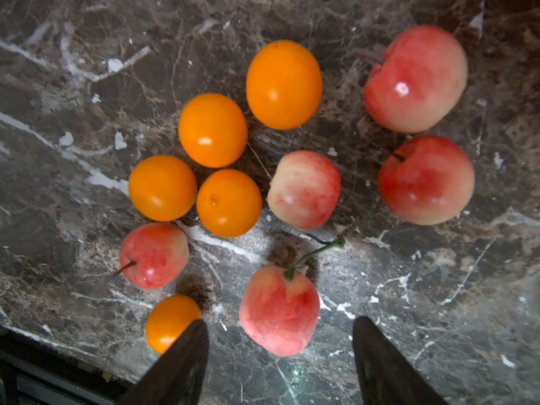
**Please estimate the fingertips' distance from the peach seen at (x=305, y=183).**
The peach seen at (x=305, y=183) is 0.058 metres away.

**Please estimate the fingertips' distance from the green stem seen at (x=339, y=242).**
The green stem seen at (x=339, y=242) is 0.058 metres away.

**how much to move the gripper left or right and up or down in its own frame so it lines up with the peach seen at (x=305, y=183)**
The sideways and vertical offset from the gripper's axis to the peach seen at (x=305, y=183) is 0.010 metres to the right and 0.052 metres up.

